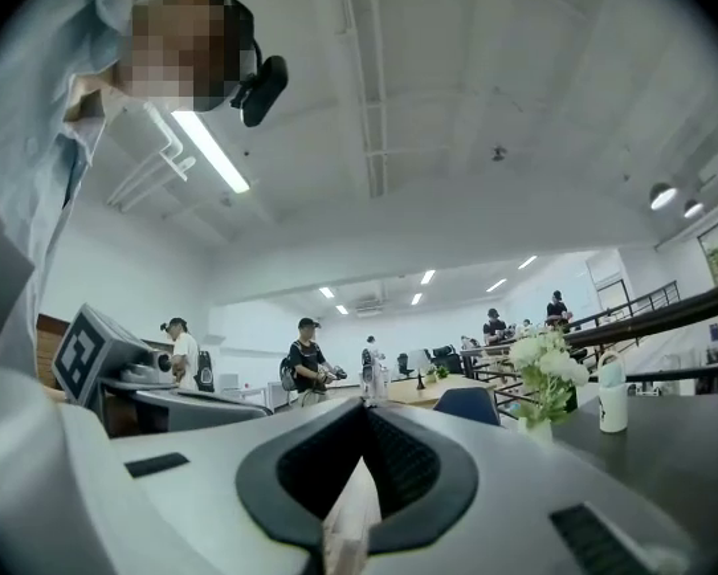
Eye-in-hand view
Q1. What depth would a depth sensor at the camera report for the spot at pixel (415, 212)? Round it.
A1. Maybe 9 feet.

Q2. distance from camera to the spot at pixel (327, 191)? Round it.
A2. About 9 feet.

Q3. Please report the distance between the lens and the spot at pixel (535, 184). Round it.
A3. Somewhere near 8 feet.

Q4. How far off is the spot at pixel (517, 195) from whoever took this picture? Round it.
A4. It's 8 feet away.

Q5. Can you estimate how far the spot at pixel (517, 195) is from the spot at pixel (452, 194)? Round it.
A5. About 4 feet.

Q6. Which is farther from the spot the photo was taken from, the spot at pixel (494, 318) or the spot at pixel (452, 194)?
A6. It would be the spot at pixel (494, 318).

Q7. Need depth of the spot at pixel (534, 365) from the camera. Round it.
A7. Roughly 1 foot from the viewpoint.

